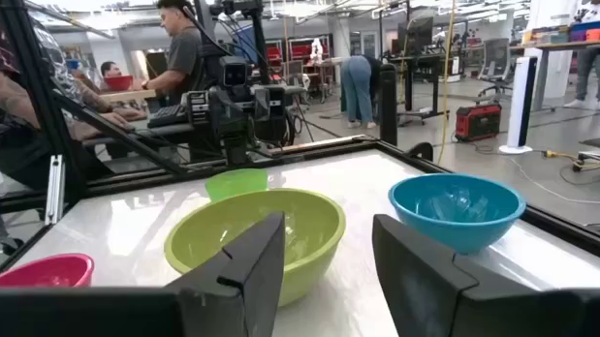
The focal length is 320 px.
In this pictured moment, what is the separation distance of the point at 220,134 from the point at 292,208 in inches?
15.25

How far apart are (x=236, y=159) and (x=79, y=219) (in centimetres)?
34.3

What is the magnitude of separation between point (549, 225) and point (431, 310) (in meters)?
0.46

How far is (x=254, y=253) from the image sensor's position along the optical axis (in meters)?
0.07

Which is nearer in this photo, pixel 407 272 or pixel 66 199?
pixel 407 272

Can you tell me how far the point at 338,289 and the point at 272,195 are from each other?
0.502 ft

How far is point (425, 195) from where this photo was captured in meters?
0.47

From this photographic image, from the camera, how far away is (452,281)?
6.1 cm

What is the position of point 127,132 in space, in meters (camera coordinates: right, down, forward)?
(-0.424, -0.089, 0.767)

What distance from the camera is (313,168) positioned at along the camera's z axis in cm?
76.6

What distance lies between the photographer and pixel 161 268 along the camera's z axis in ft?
1.36

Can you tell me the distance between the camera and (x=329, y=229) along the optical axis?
35.5 centimetres

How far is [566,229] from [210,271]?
19.22 inches

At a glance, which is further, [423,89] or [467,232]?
[423,89]

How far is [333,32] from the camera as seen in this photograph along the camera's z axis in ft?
14.96

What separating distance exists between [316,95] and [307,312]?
15.087 ft

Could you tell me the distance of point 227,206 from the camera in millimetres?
415

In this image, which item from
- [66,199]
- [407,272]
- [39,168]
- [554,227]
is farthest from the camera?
[39,168]

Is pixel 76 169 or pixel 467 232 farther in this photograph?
pixel 76 169

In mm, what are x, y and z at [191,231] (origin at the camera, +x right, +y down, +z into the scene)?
(-126, 74, 363)

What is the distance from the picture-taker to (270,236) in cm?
8.3

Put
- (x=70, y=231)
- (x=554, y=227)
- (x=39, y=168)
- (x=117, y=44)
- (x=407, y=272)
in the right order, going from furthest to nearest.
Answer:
(x=117, y=44) → (x=39, y=168) → (x=70, y=231) → (x=554, y=227) → (x=407, y=272)

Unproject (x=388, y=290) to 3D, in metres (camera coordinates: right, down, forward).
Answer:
(0.025, 0.035, 0.089)
